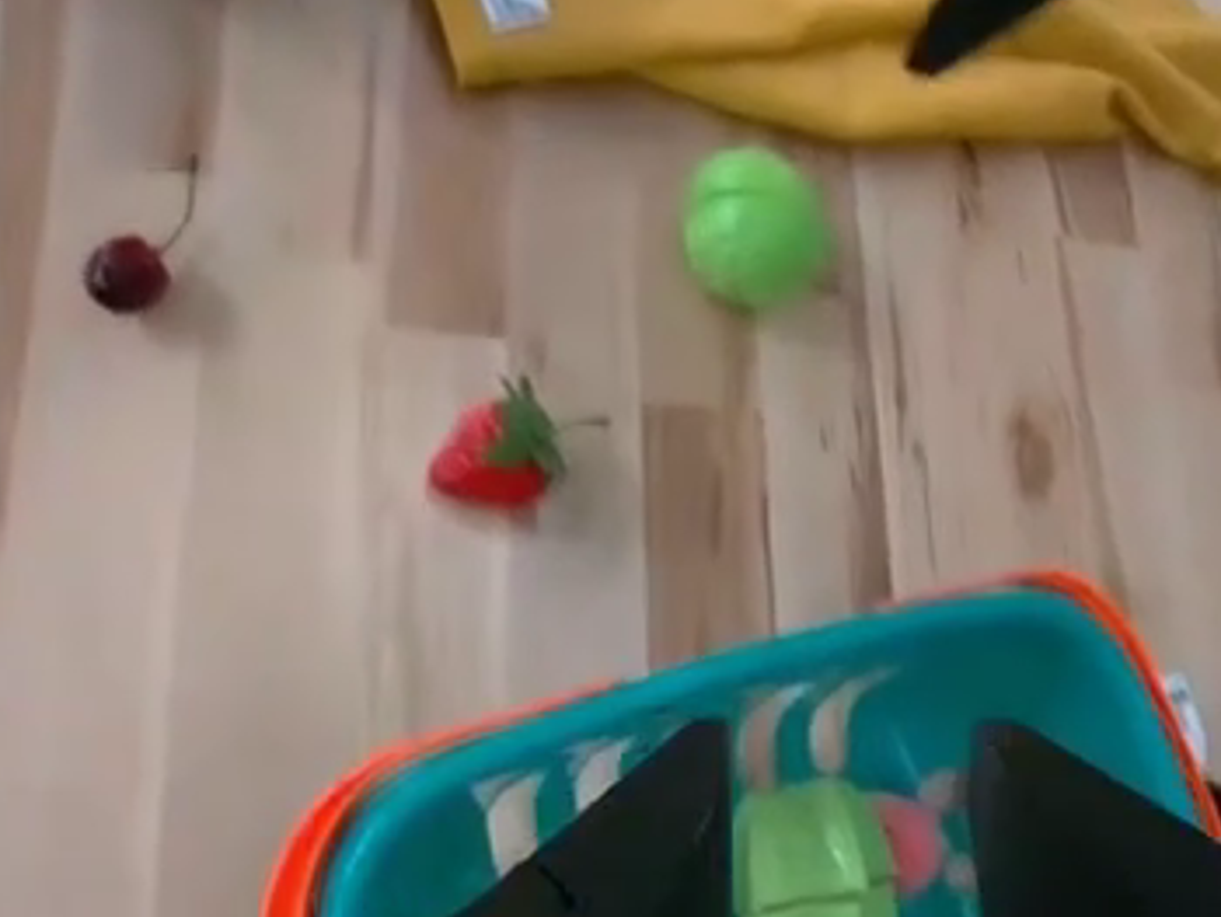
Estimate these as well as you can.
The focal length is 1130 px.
Move the cherry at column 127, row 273, not the camera: which way, horizontally, gets it centred in the image? right
in this photo, which way does the cherry have to slide to end up at the green ball: right or left? right
Is the green ball less than 8 centimetres wide? yes
